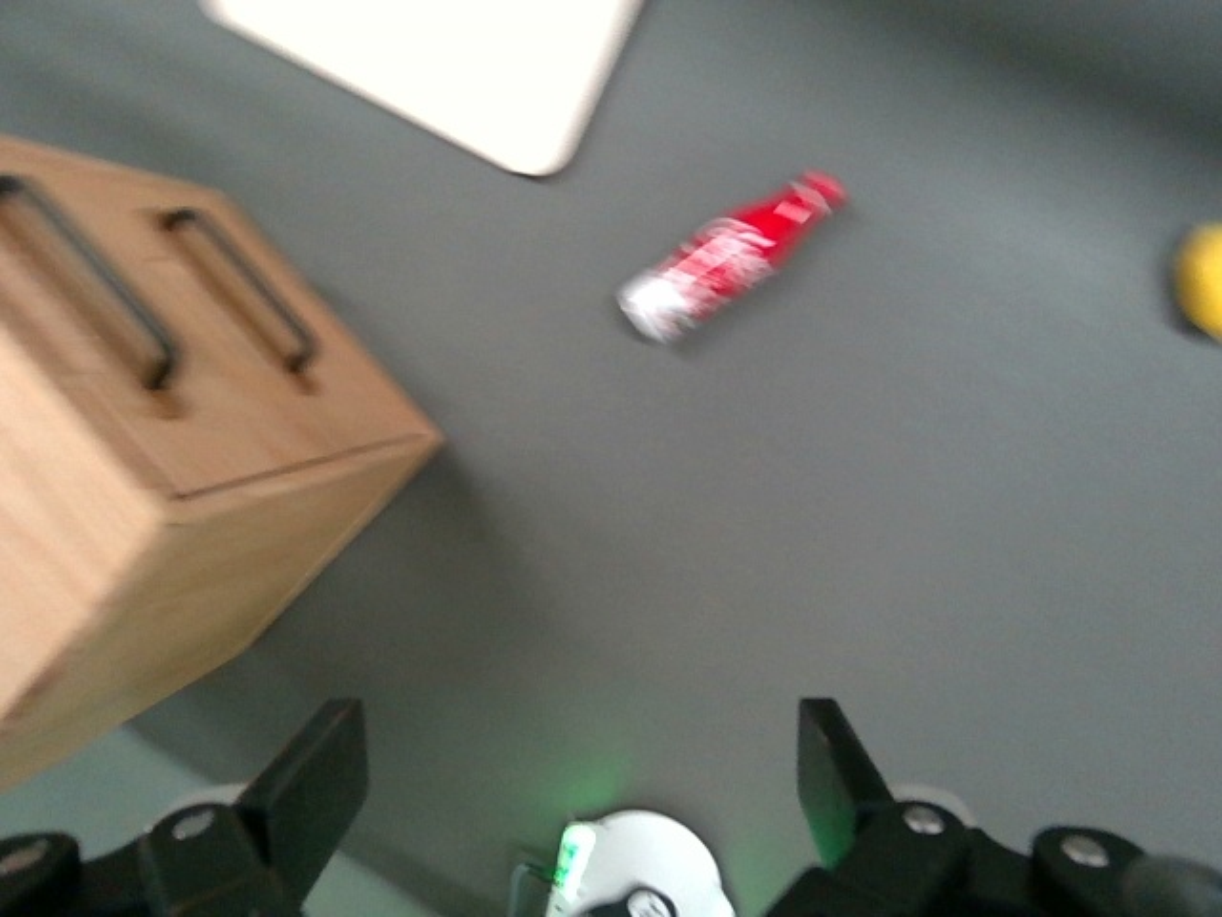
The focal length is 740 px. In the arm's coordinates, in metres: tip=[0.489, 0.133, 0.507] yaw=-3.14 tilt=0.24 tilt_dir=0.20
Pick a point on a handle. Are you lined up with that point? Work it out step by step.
Handle: at (155, 377)
Where the gripper would land: (746, 417)
Gap right in the image ≈ -0.344 m
Gap up in the image ≈ 0.057 m
Image right, in the arm's axes = (cos(yaw), sin(yaw)) = (cos(-3.14), sin(-3.14)) = (-1.000, -0.002)
Image up, in the arm's axes = (-sin(yaw), cos(yaw)) = (0.002, -1.000)
Move = gap right × image right + gap up × image up = -0.344 × (-1.000, -0.002) + 0.057 × (0.002, -1.000) = (0.344, -0.056) m
Goal = tip + move = (0.489, 0.133) + (0.344, -0.056) = (0.833, 0.077) m
Distance to move = √(0.344² + (-0.056)²) = 0.349 m
Lined up (within 0.02 m)? 0.349 ≥ 0.02, so no
